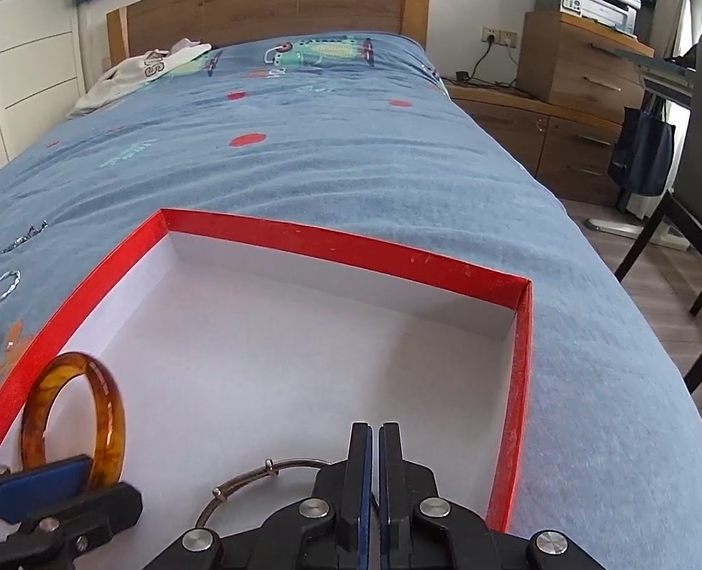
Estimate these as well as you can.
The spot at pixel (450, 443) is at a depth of 0.127 meters.
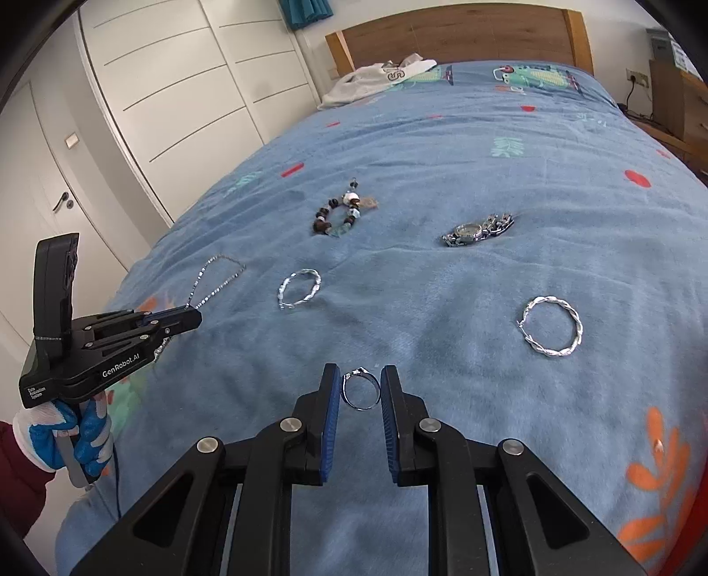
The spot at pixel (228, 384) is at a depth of 0.180 meters.
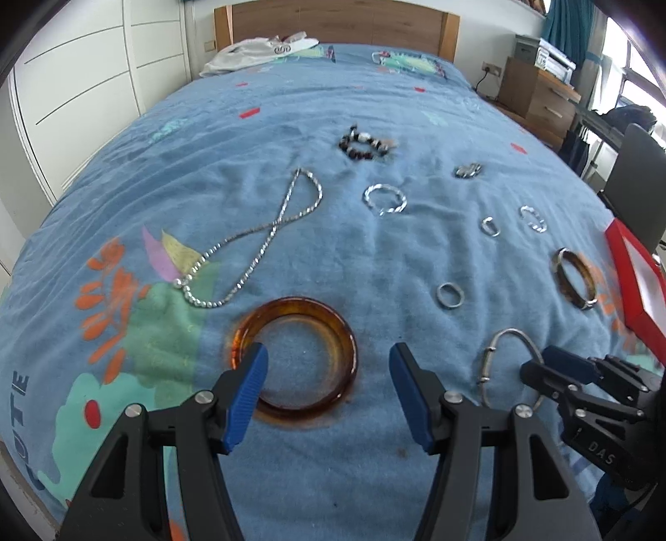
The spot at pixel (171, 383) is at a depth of 0.130 meters.
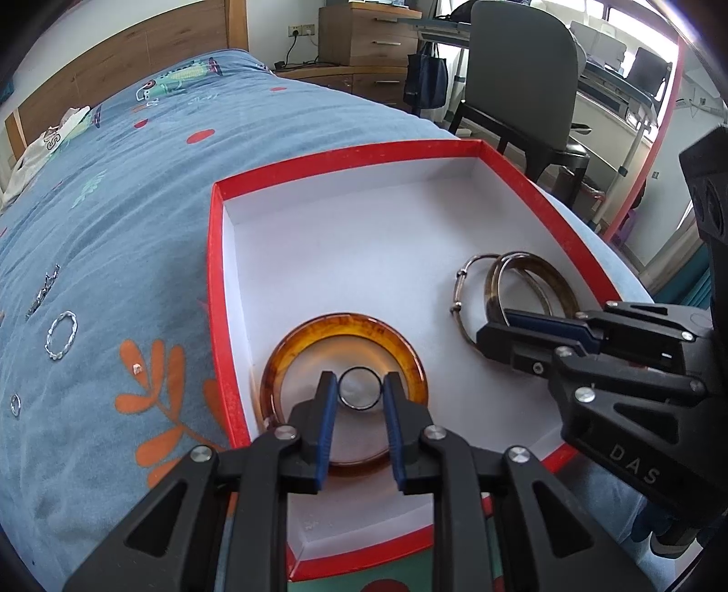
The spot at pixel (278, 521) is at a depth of 0.047 meters.
